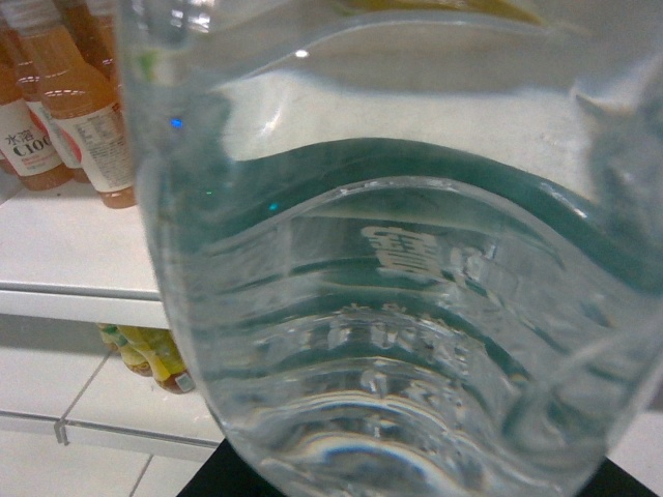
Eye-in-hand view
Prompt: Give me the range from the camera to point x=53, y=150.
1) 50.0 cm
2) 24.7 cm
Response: 1)

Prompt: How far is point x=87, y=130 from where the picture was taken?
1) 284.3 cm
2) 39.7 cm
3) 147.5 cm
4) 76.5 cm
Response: 2)

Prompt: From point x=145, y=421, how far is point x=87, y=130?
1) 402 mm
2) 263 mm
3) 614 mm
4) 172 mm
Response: 1)

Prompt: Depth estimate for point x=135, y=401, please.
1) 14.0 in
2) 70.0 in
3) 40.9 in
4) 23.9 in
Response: 4)

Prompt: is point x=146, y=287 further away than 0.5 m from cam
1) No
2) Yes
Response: 1)

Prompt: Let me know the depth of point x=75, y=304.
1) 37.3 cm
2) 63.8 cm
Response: 1)

